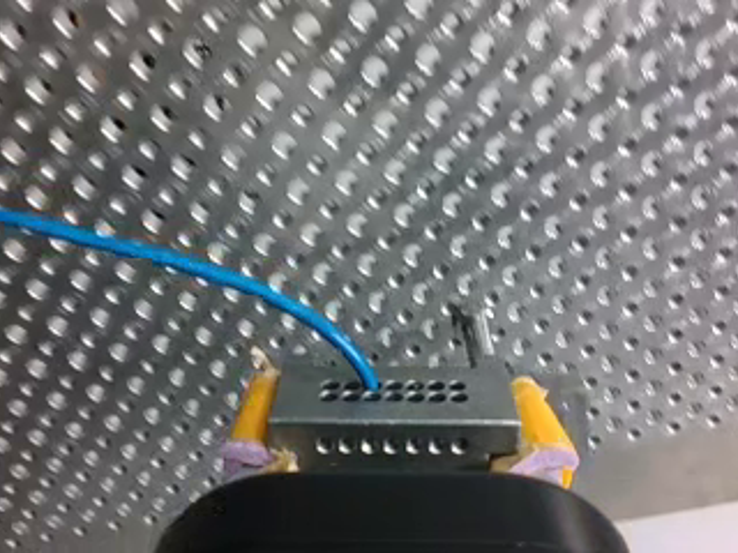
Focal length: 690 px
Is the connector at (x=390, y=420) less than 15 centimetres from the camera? yes
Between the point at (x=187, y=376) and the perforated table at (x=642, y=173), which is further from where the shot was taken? point at (x=187, y=376)
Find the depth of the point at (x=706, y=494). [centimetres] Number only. 37.6
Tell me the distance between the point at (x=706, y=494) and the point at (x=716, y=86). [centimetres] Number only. 23.0
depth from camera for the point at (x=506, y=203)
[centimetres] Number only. 28.5
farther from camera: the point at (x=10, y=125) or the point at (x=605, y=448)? point at (x=605, y=448)
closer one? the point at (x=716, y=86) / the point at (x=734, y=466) point at (x=716, y=86)
